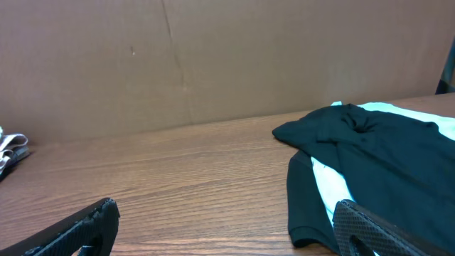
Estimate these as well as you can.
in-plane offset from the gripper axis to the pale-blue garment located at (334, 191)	15.6 cm to the right, then 15.0 cm down
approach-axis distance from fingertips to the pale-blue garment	19.2 cm
